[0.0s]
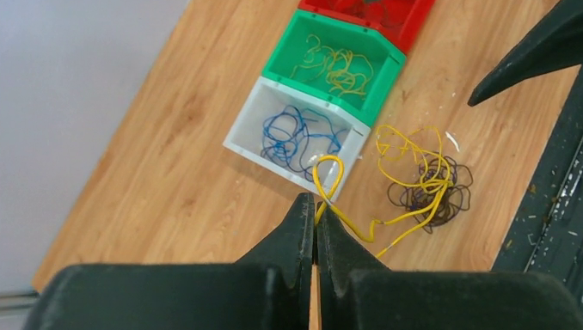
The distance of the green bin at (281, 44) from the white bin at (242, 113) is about 4.8in.
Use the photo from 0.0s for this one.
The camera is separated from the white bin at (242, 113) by 22.2in.
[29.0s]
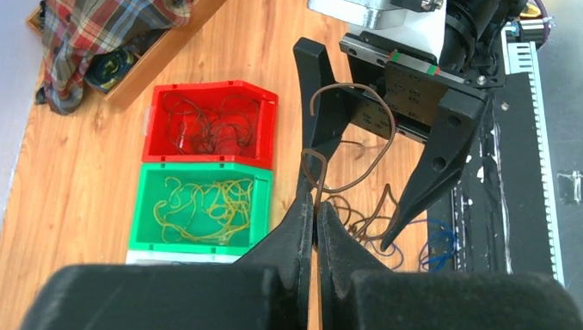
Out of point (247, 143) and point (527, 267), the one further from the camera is point (247, 143).
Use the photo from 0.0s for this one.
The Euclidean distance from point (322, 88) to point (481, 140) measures 10.0in.
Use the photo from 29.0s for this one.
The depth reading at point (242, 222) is 21.8in.
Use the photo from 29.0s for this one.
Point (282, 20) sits 25.1in from the camera.
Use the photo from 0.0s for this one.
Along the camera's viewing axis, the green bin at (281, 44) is 22.3in out.
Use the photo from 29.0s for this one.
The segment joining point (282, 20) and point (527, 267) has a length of 20.9in.
